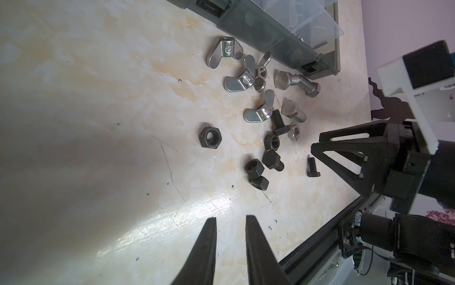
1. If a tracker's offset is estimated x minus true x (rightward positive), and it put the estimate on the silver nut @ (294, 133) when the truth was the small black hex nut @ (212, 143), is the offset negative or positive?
positive
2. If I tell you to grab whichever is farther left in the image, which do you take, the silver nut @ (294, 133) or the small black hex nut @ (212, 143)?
the small black hex nut
